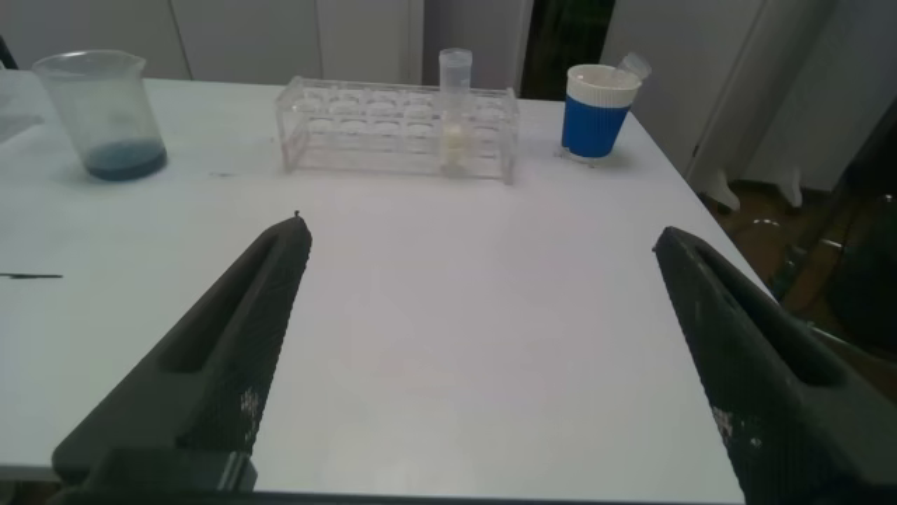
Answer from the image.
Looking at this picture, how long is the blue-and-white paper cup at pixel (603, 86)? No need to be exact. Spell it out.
Four inches
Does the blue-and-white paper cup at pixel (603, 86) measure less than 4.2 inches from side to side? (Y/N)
Y
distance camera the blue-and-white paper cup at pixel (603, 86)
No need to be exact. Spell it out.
Twenty inches
